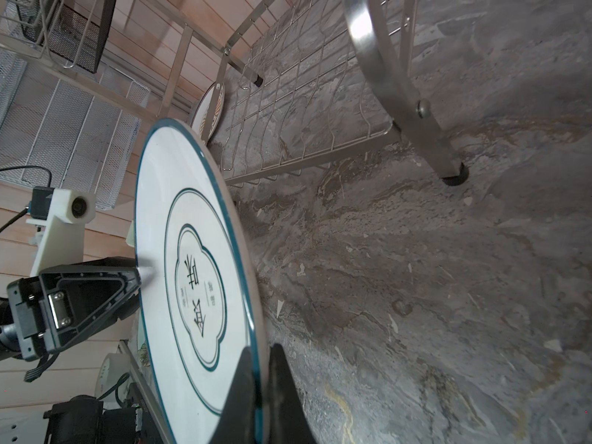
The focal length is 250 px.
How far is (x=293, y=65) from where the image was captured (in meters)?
0.395

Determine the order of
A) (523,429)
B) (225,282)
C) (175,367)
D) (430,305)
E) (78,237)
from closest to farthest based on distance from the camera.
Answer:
(225,282), (523,429), (175,367), (430,305), (78,237)

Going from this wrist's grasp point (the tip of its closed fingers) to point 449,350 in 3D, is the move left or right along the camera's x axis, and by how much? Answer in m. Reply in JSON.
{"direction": "right", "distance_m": 0.113}

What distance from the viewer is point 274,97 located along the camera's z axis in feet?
1.359

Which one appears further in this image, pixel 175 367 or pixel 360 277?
pixel 360 277

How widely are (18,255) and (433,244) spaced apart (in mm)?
845

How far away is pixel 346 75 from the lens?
0.310 meters

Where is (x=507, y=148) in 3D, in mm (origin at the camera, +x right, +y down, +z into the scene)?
(139, -46, 188)

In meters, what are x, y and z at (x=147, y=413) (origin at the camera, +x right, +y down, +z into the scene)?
(-0.271, 0.329, 0.422)

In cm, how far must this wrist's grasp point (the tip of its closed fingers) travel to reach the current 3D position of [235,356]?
2.8

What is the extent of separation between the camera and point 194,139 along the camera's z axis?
0.334 feet

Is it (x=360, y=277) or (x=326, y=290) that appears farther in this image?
(x=326, y=290)

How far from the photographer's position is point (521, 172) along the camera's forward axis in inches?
7.12

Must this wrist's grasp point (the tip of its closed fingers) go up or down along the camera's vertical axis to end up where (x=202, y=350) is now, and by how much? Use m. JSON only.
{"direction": "down", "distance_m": 0.025}

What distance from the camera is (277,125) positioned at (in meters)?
0.386

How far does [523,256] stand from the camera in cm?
17.0

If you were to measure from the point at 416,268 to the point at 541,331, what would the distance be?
67 millimetres

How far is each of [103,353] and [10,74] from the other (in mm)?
704

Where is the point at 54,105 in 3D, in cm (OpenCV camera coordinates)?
(-53.7, -24.4, 47.3)

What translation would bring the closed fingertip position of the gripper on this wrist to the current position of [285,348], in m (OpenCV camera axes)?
(0.002, 0.077, 0.173)

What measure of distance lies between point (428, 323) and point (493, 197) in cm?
9.0

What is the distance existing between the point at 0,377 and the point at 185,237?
791mm

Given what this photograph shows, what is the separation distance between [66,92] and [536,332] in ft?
2.638

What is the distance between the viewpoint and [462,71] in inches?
8.71

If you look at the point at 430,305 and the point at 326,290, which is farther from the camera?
the point at 326,290

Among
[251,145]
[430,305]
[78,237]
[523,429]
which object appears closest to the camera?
[523,429]

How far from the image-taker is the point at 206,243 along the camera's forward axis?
5.04 inches
